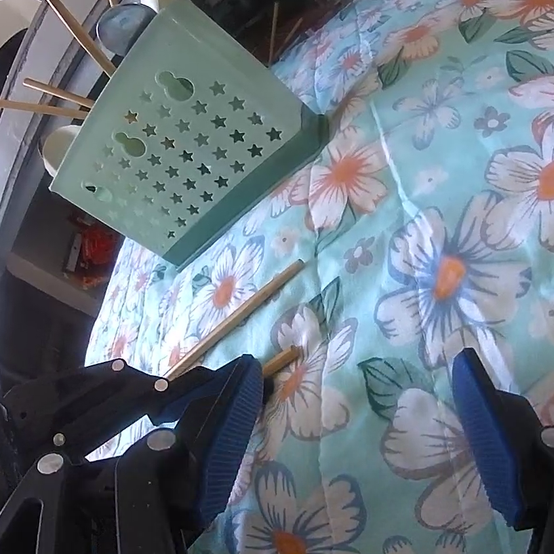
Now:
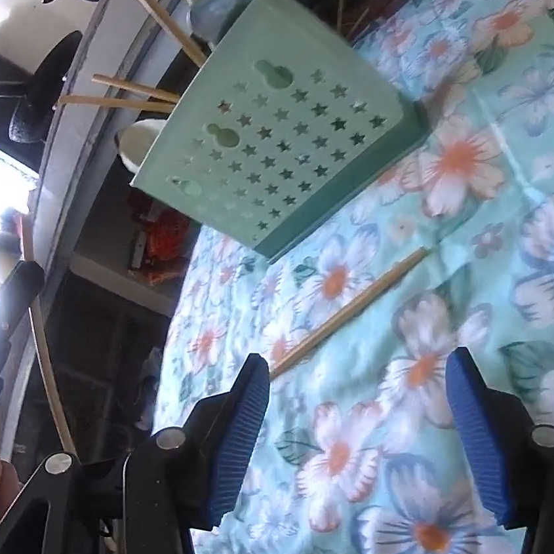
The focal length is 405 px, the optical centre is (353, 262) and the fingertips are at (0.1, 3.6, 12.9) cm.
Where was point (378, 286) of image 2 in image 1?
[259, 297]
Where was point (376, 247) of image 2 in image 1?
[261, 259]
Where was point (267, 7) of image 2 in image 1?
[172, 20]
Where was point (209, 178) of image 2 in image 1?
[119, 185]
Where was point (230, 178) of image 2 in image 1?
[137, 185]
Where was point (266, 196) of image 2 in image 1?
[171, 205]
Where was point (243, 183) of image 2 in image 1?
[150, 192]
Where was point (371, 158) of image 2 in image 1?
[269, 170]
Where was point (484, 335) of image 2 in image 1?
[347, 349]
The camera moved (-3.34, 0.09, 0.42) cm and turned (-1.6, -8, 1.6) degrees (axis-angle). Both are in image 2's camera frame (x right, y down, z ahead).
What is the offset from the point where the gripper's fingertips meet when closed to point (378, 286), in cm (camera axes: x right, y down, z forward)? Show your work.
Match in image 1: (259, 297)
Lens distortion: small
Without the rotation = (259, 297) rotated by (1.6, 8, -1.6) degrees = (318, 287)
Shift in x = 318 - 378 = -60 px
Pixels from centre = 318 - 353 = -35 px
Depth = (focal length × move right - pixels from centre × move ahead) / shift = (405 × (-3.34) - (-35) × 0.42) / (-60) = (-1352.7 - (-14.7)) / (-60) = -1338 / (-60) = 22.3 cm
Right of the camera = (x - centre x) × depth / focal length = (378 - 353) × 22.3 / 405 = 1.4 cm
Down from the camera = (y - centre y) × depth / focal length = (286 - 262) × 22.3 / 405 = 1.3 cm
Offset = (right, down, depth) - fingertips = (1.4, 1.3, 22.3) - (0.1, 3.6, 12.9) = (1.3, -2.3, 9.4) cm
Between the fingers? no
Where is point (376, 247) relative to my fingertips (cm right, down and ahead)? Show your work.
Match in image 1: (261, 259)
Lens distortion: small
Without the rotation = (261, 259) rotated by (1.6, 8, -1.6) degrees = (319, 250)
Shift in x = 319 - 376 = -57 px
Pixels from centre = 319 - 353 = -34 px
Depth = (focal length × move right - pixels from centre × move ahead) / shift = (405 × (-3.34) - (-34) × 0.42) / (-57) = (-1352.7 - (-14.28)) / (-57) = -1338.42 / (-57) = 23.5 cm
Right of the camera = (x - centre x) × depth / focal length = (376 - 353) × 23.5 / 405 = 1.3 cm
Down from the camera = (y - centre y) × depth / focal length = (247 - 262) × 23.5 / 405 = -0.9 cm
Offset = (right, down, depth) - fingertips = (1.3, -0.9, 23.5) - (0.1, 3.6, 12.9) = (1.2, -4.5, 10.6) cm
Between the fingers? no
